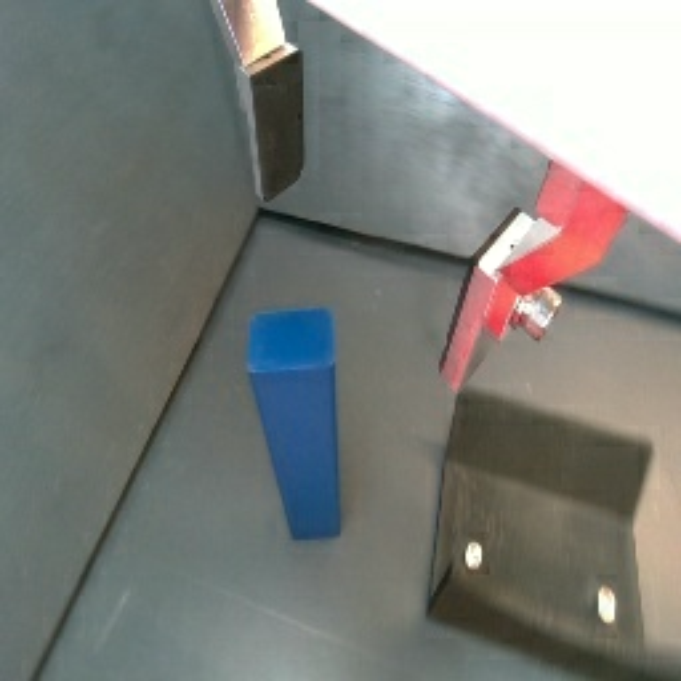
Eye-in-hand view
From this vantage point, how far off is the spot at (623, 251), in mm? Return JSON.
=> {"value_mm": 343}
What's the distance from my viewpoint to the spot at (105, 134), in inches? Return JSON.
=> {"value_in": 12}
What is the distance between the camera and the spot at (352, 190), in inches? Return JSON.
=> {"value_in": 15}
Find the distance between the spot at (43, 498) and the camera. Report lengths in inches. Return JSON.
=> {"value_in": 10}
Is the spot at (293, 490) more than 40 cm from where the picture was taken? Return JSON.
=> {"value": false}
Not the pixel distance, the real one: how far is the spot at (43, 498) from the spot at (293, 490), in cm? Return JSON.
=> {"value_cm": 16}
